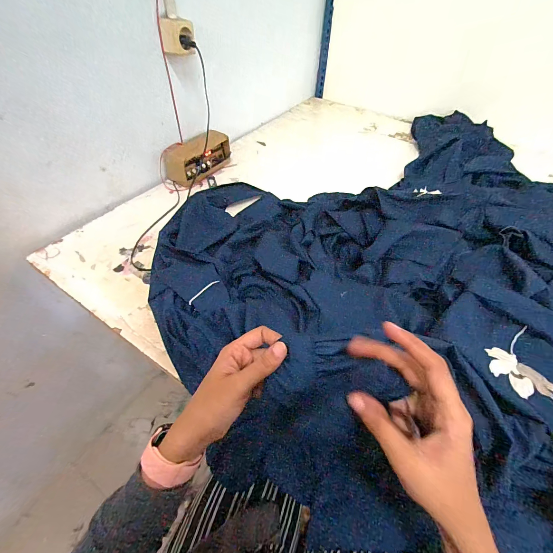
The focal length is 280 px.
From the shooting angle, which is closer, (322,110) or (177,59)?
(177,59)

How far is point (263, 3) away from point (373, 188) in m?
0.805

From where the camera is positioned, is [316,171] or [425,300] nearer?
[425,300]

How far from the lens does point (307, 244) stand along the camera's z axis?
0.569 metres

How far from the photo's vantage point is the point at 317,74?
114.3 centimetres

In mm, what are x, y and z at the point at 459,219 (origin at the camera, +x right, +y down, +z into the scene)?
(361, -113, 554)

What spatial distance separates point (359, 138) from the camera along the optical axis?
973 mm

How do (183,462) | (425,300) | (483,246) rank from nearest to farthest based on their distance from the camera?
(183,462) → (425,300) → (483,246)

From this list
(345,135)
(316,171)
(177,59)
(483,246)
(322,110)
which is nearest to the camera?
(483,246)

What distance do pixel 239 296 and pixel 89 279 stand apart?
12.07 inches

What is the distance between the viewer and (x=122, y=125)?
62.1 centimetres

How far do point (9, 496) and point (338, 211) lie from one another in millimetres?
1197

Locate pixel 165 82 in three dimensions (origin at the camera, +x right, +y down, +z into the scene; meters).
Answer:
(-0.258, -0.449, 0.652)

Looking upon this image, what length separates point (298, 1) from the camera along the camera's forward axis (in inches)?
37.67

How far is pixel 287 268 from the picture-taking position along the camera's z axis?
1.716 ft

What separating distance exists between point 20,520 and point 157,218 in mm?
1006

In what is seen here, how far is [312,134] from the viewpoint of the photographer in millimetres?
981

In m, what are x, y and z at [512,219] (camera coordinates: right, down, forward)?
(0.446, -0.108, 0.531)

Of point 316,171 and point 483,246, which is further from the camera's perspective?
point 316,171

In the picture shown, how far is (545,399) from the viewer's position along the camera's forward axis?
13.49 inches

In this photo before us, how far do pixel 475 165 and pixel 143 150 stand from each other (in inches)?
32.96

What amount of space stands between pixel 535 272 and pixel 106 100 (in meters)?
0.851

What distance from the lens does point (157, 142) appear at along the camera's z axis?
2.307 feet
